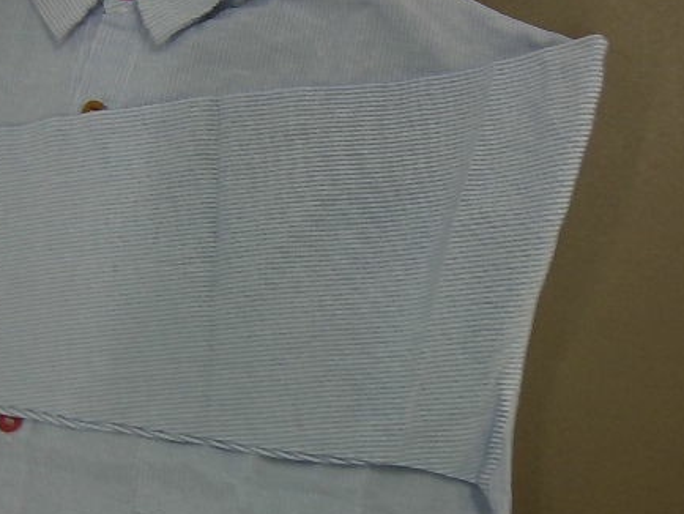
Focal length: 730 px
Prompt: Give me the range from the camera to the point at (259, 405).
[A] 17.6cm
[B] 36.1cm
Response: B

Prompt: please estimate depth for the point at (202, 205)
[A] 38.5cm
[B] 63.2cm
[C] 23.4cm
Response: A

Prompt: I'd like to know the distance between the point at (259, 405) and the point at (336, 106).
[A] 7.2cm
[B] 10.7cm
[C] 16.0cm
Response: C

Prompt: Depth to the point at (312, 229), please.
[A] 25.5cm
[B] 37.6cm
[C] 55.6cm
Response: B

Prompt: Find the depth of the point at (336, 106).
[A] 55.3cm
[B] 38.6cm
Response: B

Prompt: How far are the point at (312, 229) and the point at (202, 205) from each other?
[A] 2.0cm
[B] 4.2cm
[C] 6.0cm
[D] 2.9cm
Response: C

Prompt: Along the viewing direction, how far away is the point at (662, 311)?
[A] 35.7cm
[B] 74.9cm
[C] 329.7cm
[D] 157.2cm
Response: A

